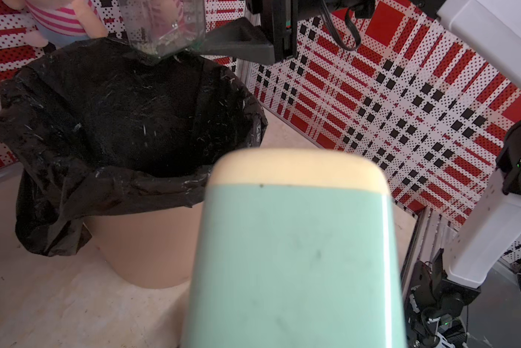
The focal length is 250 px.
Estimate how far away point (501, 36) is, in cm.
23.2
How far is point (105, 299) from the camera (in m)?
0.39
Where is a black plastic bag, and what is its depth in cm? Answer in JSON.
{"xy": [117, 129], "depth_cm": 36.3}
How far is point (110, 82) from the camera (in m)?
0.33
